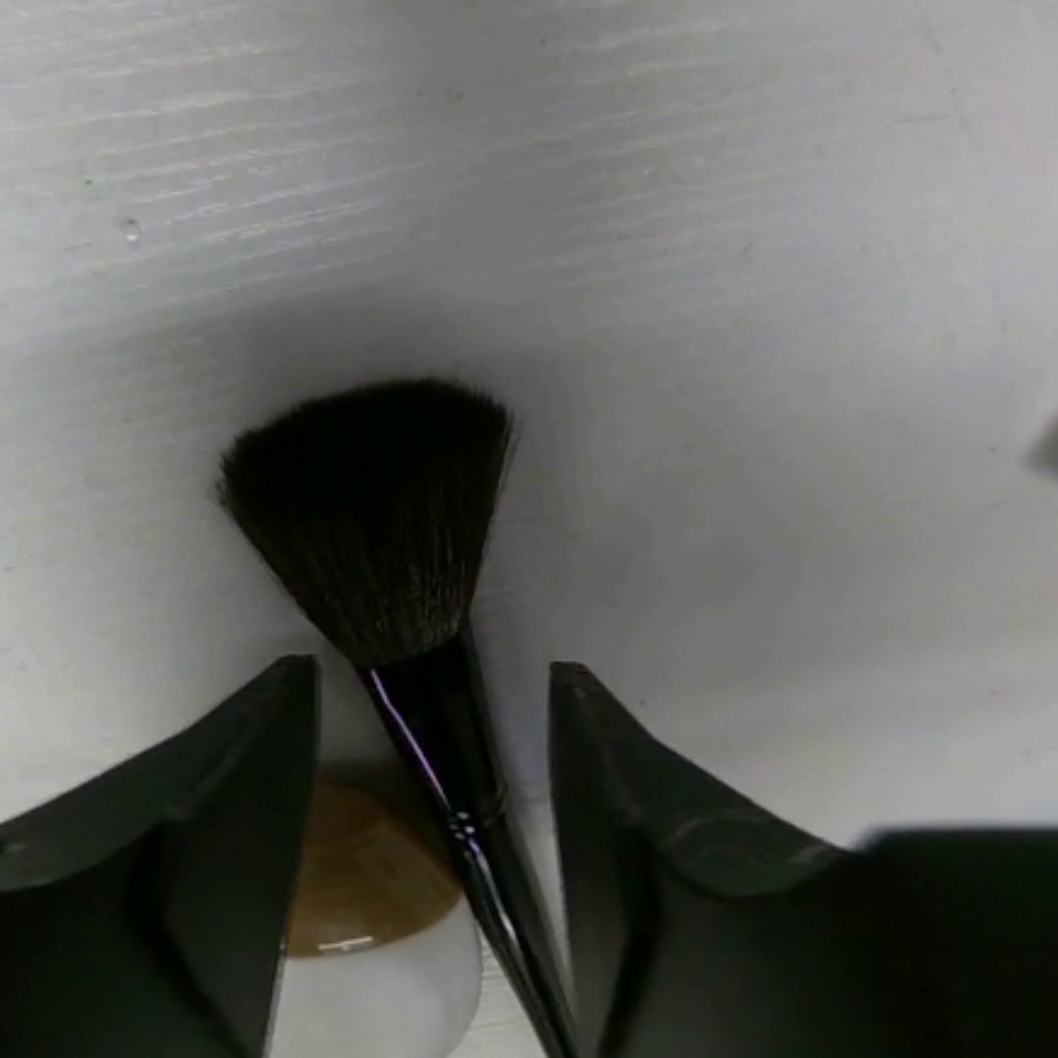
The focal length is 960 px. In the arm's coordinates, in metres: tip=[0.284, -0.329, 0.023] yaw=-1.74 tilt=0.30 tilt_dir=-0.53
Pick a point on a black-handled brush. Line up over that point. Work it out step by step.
Black-handled brush: at (366, 492)
Spot straight below the gripper: (428, 680)
Offset right in the image: about -0.007 m
Offset up in the image: about 0.036 m
Image right, in the arm's axes = (cos(yaw), sin(yaw)) = (cos(-1.74), sin(-1.74)) = (-0.168, -0.986)
Image up, in the arm's axes = (-sin(yaw), cos(yaw)) = (0.986, -0.168)
Move = offset right * image right + offset up * image up = -0.007 * (-0.168, -0.986) + 0.036 * (0.986, -0.168) = (0.037, 0.001) m
Goal = tip + move = (0.284, -0.329) + (0.037, 0.001) = (0.321, -0.328) m
Length of the move = sqrt(0.037^2 + 0.001^2) = 0.037 m
Lined up to begin with (within 0.02 m)? 0.037 >= 0.02, so no
